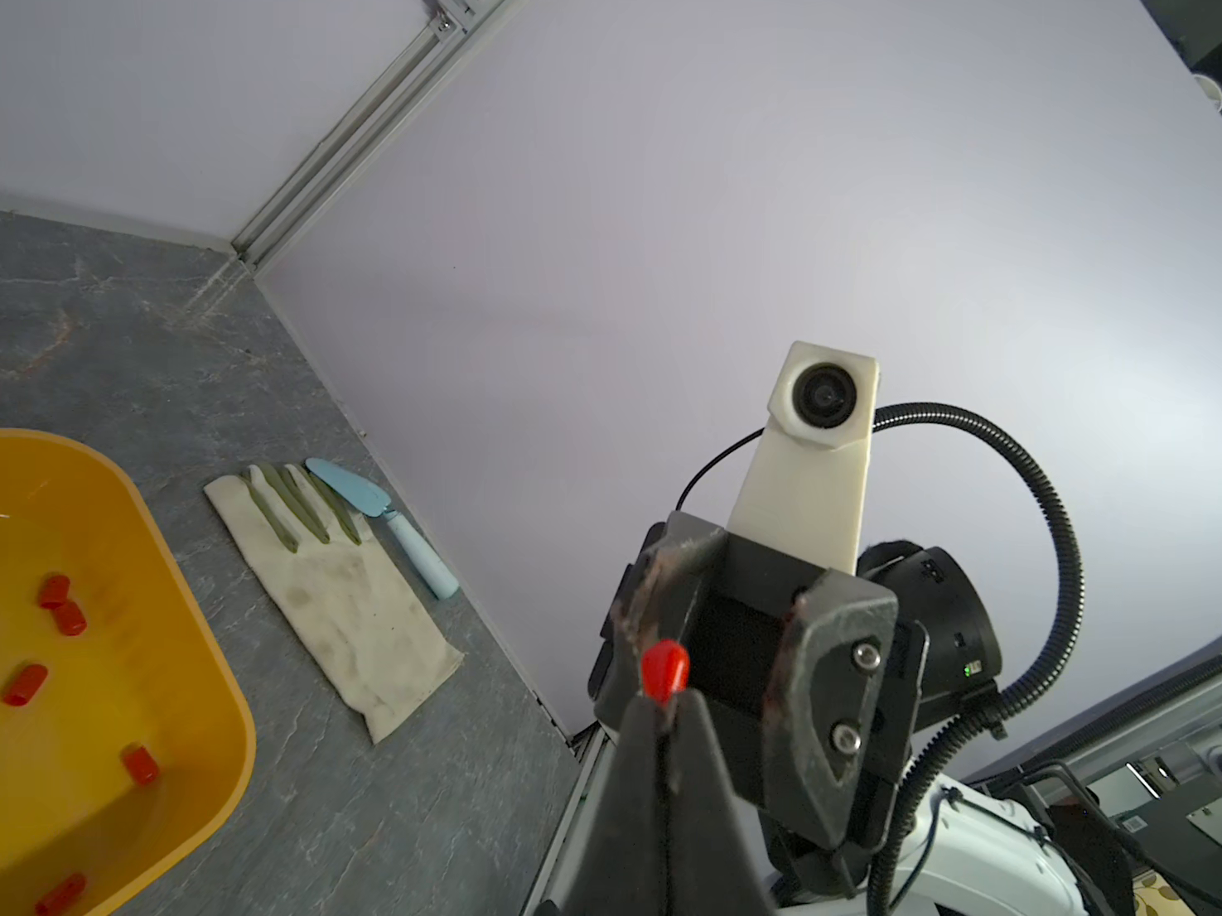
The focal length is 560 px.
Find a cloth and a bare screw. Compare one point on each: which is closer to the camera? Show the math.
Cloth: pixel (326, 572), depth: about 50.3 cm
Bare screw: pixel (846, 738), depth: about 13.0 cm
Compare the depths: 13.0 < 50.3
Answer: bare screw
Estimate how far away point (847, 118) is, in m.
0.61
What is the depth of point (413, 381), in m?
0.69
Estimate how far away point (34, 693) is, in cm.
30.7
